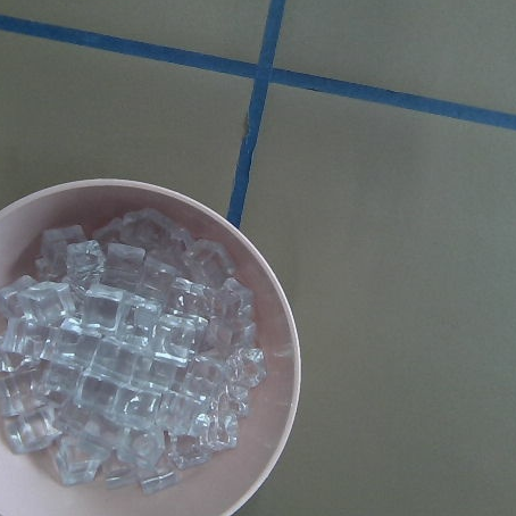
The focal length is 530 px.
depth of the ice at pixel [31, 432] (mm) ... 327
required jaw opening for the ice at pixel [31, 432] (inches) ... 1
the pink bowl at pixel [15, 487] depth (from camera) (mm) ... 306
